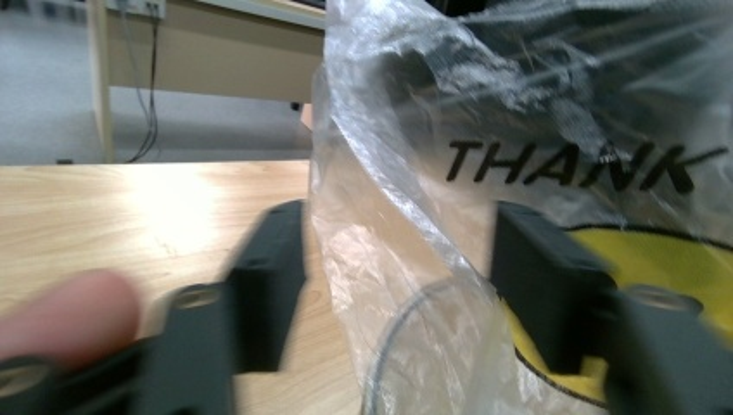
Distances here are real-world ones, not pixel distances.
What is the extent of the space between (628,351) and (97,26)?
1700mm

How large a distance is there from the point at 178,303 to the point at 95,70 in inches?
70.39

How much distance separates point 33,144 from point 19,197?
61.16 inches

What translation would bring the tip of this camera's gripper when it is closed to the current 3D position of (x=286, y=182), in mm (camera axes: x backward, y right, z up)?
(-388, -117, 41)

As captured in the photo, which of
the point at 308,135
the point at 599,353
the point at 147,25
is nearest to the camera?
the point at 599,353

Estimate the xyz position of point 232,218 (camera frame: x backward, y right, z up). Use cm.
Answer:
(-40.3, -14.4, -1.2)

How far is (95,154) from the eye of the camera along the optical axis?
1.55 m

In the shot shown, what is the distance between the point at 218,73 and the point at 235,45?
134 mm

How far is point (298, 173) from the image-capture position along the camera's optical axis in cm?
53.0

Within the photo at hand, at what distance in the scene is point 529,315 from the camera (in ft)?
0.26

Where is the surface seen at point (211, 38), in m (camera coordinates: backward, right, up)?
(-1.454, -0.604, 0.658)

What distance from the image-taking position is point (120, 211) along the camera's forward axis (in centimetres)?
36.1

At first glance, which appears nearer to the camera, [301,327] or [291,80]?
[301,327]

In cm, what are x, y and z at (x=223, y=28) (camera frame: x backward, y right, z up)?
(-145.7, -55.8, 70.0)

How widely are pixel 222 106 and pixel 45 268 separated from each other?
2252 mm

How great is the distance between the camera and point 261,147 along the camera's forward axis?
6.649ft

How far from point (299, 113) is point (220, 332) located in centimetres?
271.2

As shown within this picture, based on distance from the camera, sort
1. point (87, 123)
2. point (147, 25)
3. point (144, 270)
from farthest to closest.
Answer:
point (87, 123)
point (147, 25)
point (144, 270)

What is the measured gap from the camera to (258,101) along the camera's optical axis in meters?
2.61

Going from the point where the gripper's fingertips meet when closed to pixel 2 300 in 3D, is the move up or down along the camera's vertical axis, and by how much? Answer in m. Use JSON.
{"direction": "down", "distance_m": 0.056}

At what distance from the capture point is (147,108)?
148.1 centimetres

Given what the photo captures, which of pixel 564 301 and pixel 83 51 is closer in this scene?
pixel 564 301

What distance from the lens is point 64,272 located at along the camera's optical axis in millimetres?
288

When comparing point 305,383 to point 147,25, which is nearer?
point 305,383

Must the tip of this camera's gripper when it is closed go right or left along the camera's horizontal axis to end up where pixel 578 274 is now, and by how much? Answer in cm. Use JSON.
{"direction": "right", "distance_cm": 2.9}

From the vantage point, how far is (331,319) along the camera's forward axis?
32.8cm

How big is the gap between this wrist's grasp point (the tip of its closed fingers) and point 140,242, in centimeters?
31.0
